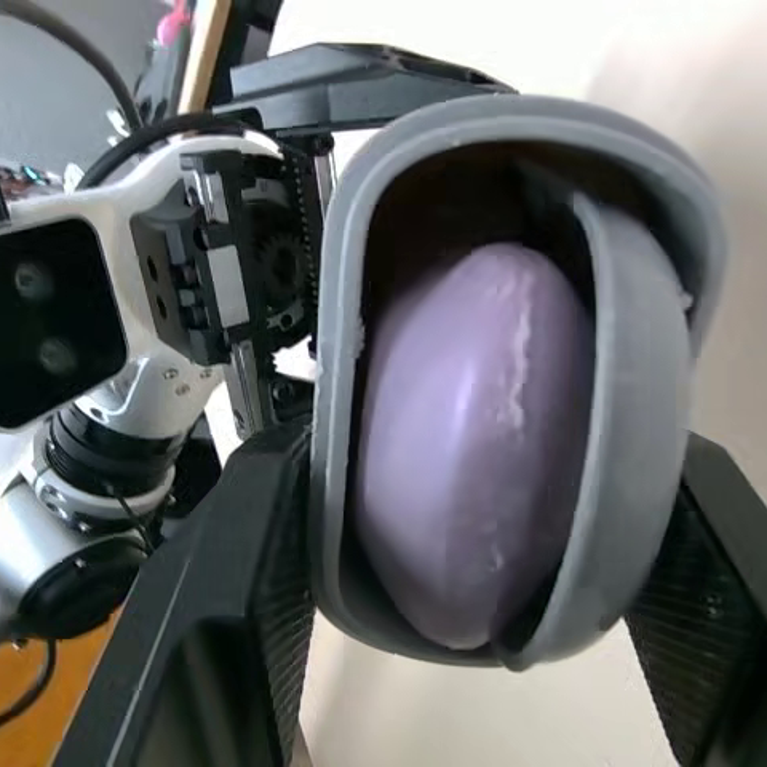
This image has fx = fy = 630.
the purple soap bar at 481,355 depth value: 5.8 cm
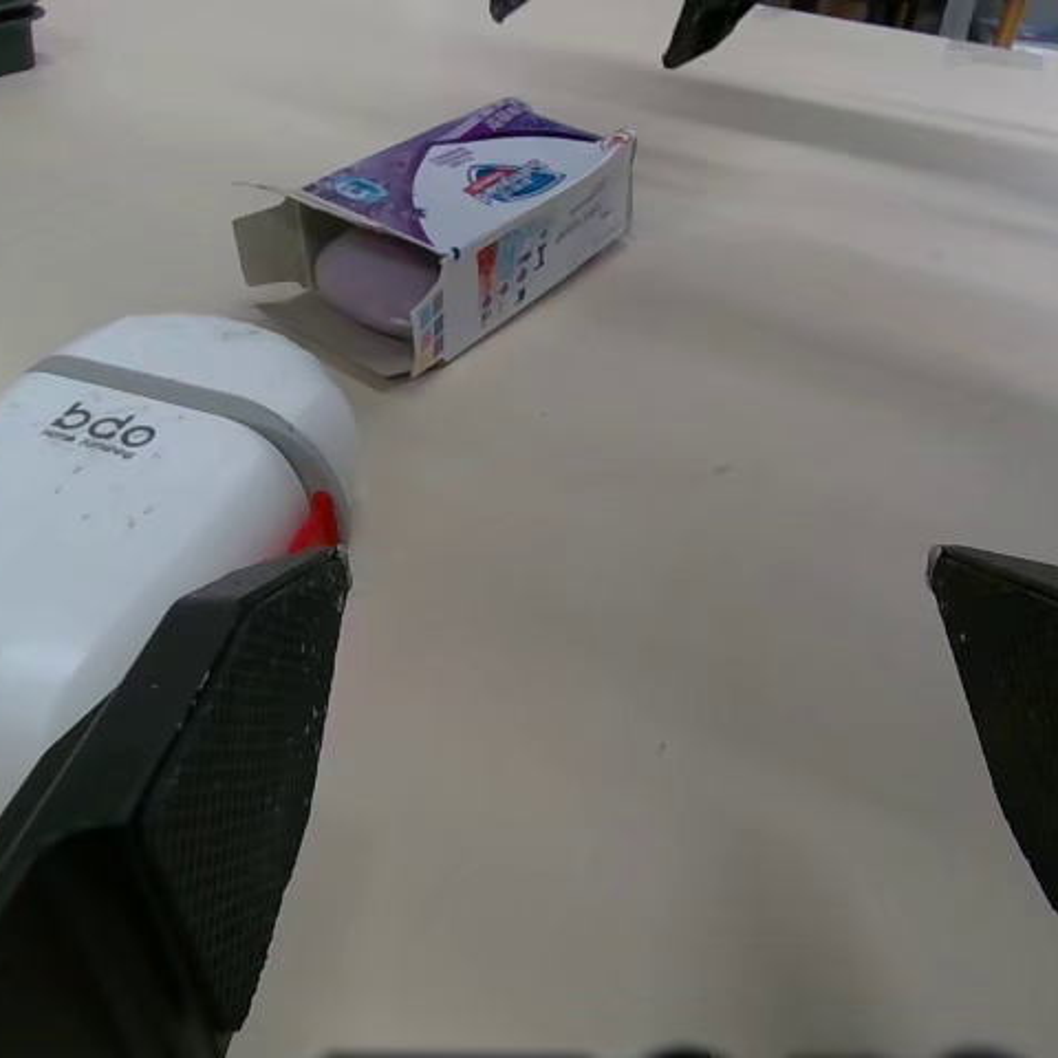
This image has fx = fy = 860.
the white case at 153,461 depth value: 14.7 cm
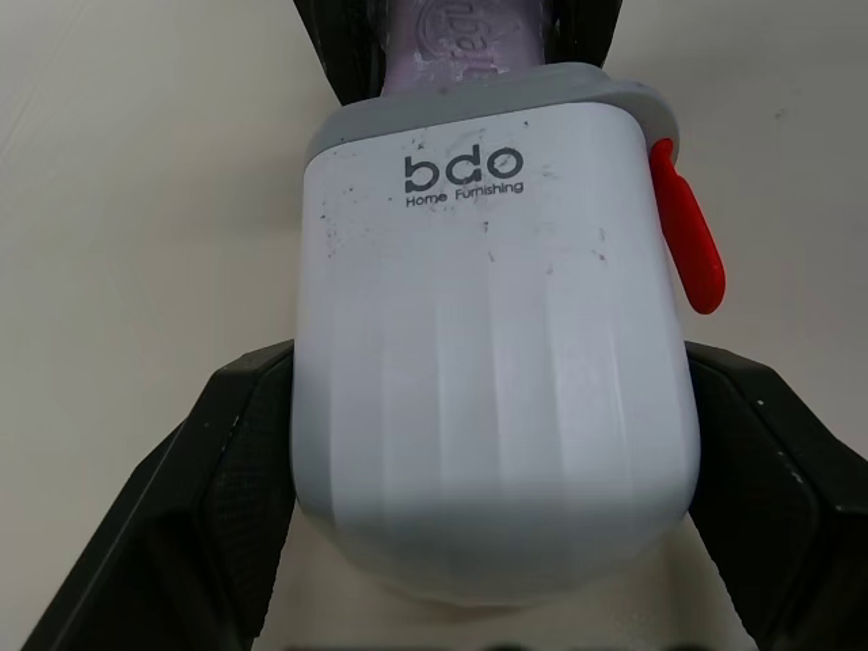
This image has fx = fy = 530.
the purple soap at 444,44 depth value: 11.1 cm
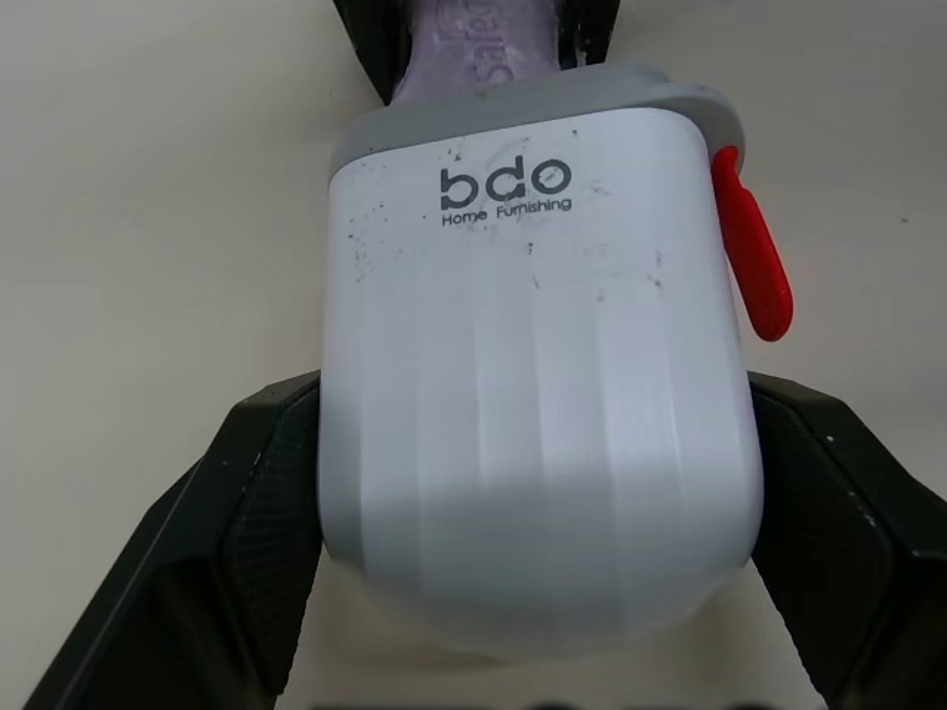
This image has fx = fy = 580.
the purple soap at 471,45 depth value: 12.3 cm
